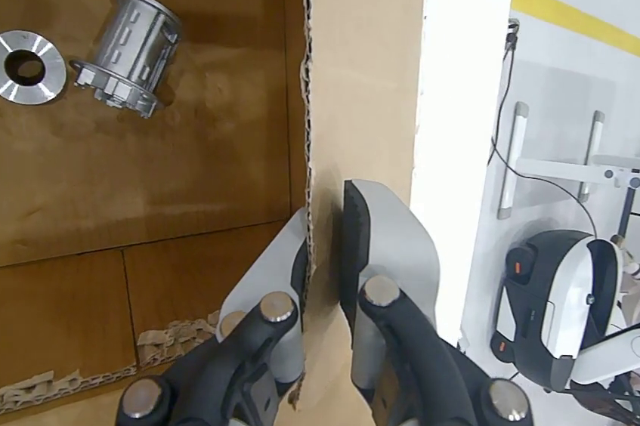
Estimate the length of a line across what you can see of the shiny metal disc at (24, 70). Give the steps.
Actual size ~ 4.5 cm
Edge pixels: (24, 30), (24, 104)
Size in pixels = 104 - 30 = 74 px
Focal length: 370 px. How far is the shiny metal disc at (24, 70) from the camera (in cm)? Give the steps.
Distance = focal length * actual size / size in pixels = 370 * 4.5 / 74 = 22.5 cm
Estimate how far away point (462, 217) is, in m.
0.51
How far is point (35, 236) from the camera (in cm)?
24.4
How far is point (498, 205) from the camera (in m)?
1.47
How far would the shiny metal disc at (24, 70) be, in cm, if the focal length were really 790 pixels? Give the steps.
Distance = focal length * actual size / size in pixels = 790 * 4.5 / 74 = 48.0 cm
